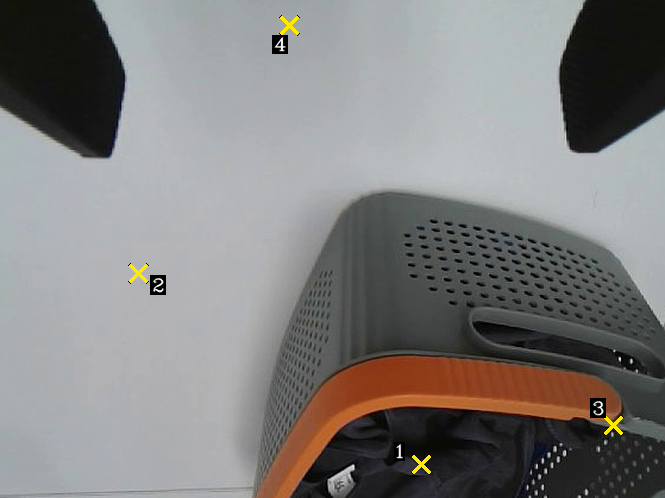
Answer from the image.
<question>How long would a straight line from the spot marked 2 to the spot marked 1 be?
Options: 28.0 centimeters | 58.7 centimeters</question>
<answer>28.0 centimeters</answer>
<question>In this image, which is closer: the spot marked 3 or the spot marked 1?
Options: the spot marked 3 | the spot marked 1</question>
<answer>the spot marked 3</answer>
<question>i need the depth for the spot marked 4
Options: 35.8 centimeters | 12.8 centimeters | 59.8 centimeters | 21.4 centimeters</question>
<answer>35.8 centimeters</answer>
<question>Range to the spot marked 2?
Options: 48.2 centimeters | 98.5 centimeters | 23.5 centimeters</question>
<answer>48.2 centimeters</answer>
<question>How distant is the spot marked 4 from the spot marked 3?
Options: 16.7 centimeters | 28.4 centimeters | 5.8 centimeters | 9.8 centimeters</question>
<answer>28.4 centimeters</answer>
